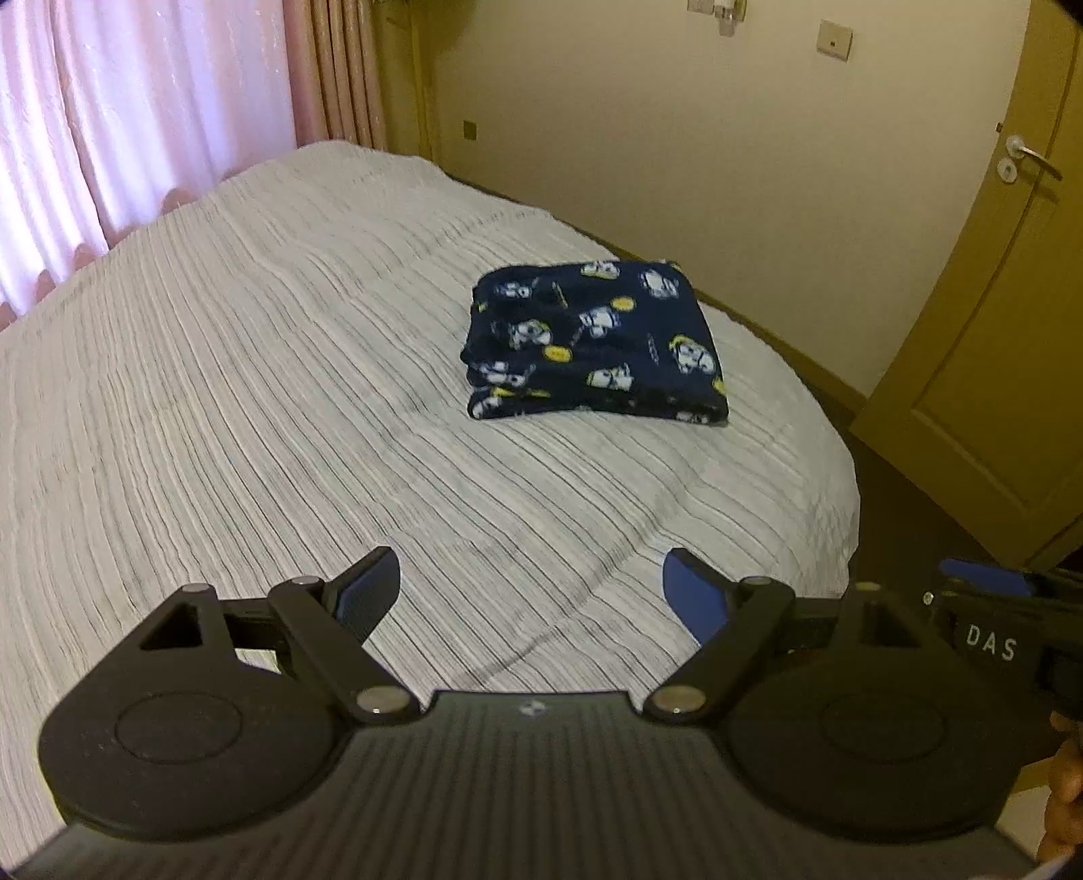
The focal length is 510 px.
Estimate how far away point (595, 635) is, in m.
0.423
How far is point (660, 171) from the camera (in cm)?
134.7
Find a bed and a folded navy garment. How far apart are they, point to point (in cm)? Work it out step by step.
Bed: pixel (204, 380), depth ≈ 63.1 cm
Folded navy garment: pixel (596, 346), depth ≈ 60.0 cm
Difference in the image plane ≈ 55.6 cm
Depth difference = 63.1 - 60.0 = 3.1 cm
Total distance = √(difference in the image plane² + depth difference²) = √(55.6² + 3.1²) = 55.7 cm
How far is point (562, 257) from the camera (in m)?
0.786
